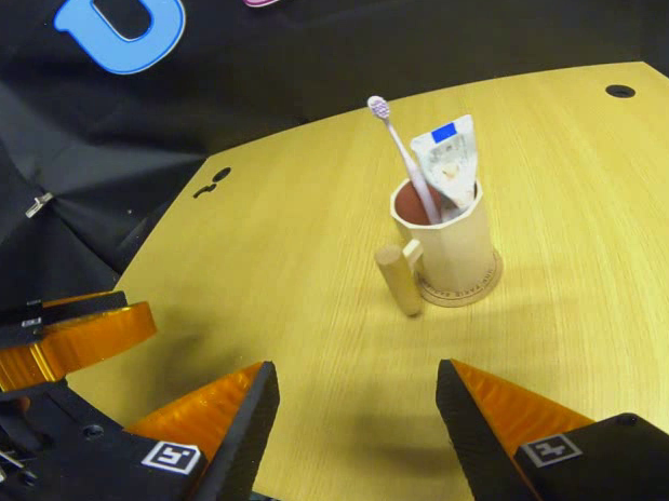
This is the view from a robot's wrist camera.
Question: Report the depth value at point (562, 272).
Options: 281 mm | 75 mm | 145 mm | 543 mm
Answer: 281 mm

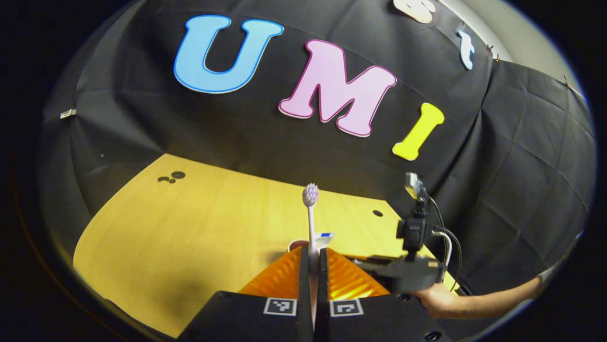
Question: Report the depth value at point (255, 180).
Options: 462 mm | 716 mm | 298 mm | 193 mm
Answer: 716 mm

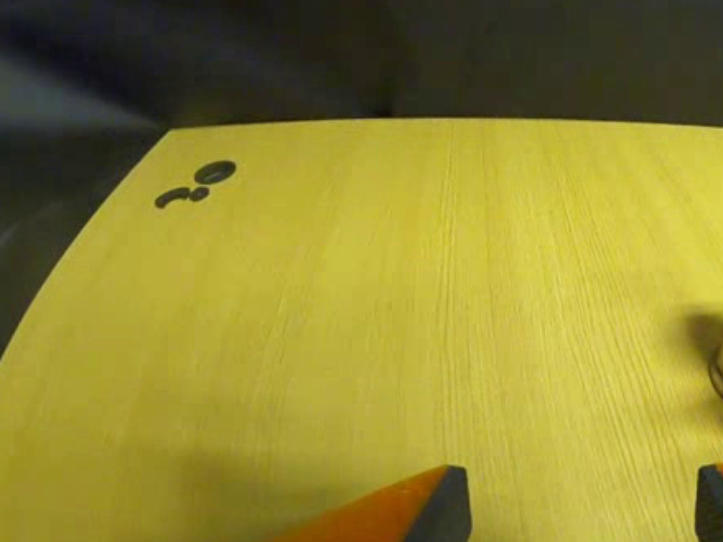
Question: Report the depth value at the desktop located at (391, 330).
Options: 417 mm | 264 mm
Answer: 417 mm

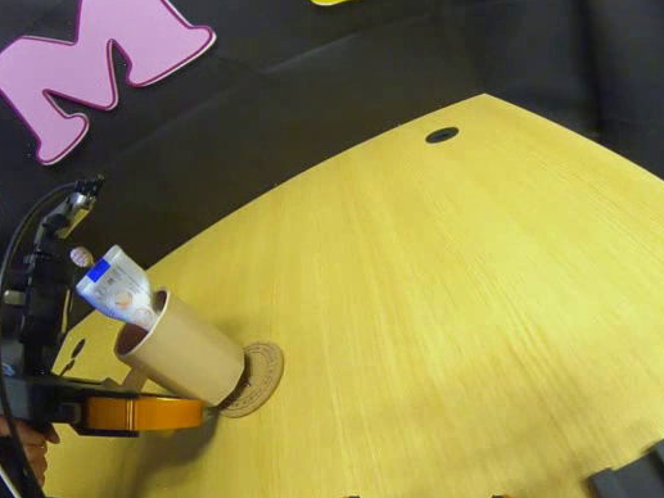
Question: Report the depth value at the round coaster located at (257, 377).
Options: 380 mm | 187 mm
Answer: 380 mm

